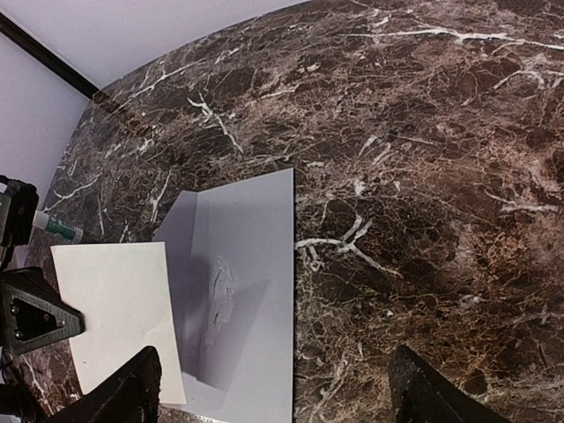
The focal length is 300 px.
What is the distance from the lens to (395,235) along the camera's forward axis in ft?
0.675

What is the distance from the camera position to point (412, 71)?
249 mm

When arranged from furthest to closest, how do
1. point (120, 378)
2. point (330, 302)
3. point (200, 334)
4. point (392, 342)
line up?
point (200, 334) > point (330, 302) > point (392, 342) > point (120, 378)

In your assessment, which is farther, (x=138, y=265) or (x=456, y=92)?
(x=456, y=92)

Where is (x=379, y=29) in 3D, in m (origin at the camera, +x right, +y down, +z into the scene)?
(0.122, -0.211, 0.291)

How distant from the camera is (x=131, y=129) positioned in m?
0.457

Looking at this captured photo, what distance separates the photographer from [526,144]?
176 millimetres

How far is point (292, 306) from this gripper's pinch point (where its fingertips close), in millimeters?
128

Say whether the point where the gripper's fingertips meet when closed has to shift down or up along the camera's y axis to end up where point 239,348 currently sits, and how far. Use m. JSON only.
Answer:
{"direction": "down", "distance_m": 0.058}

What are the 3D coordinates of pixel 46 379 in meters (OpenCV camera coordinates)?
(-0.372, 0.273, 0.343)

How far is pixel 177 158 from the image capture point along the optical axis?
0.359m

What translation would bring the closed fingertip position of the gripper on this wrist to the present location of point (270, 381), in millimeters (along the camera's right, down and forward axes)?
(-3, 75, 110)

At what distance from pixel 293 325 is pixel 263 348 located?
1.20 inches

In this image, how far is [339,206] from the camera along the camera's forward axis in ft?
0.772

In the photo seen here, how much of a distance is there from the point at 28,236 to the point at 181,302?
158 mm

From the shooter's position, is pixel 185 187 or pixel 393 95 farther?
pixel 185 187

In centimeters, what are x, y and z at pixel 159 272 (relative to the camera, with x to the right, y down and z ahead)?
(-7.7, 4.1, 19.0)

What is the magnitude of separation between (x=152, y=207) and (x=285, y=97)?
202mm

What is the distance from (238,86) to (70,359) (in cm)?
44.3

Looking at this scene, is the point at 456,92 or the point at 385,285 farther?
the point at 456,92

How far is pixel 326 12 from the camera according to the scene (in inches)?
13.66

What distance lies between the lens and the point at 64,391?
0.310 meters

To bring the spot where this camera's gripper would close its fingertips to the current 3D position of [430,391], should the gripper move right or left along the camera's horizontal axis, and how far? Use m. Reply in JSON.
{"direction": "right", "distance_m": 0.042}

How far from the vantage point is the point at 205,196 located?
305 mm

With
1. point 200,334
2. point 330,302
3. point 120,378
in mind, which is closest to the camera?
point 120,378

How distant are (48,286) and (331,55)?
36.3 centimetres

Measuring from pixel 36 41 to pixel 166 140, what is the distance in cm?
59.9
